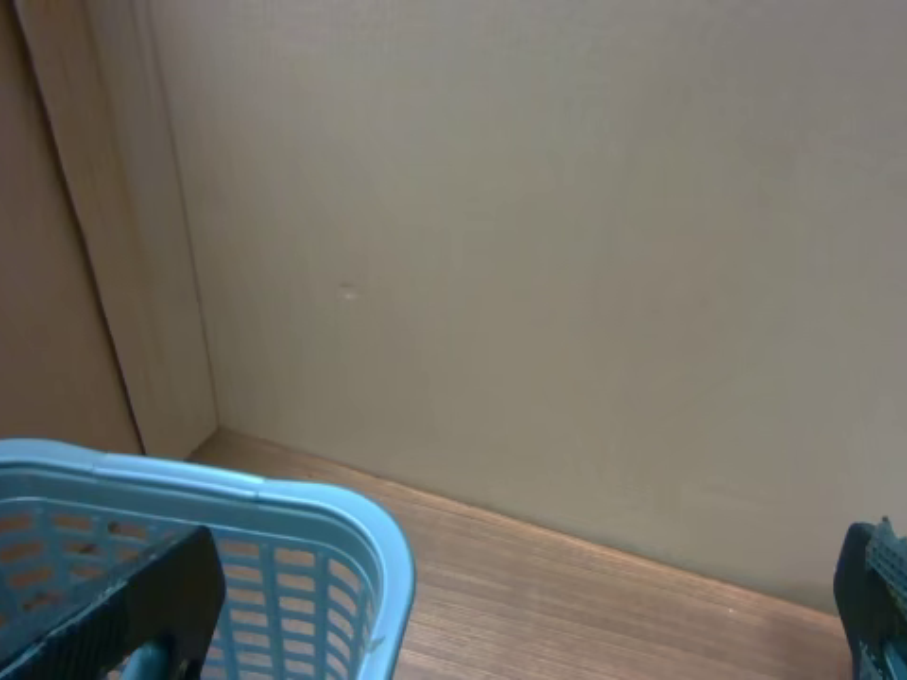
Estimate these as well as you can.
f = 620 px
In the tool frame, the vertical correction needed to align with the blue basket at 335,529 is 186 mm down.
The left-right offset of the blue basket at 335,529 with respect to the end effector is 116 mm left.
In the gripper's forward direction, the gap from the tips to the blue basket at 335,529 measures 204 mm.
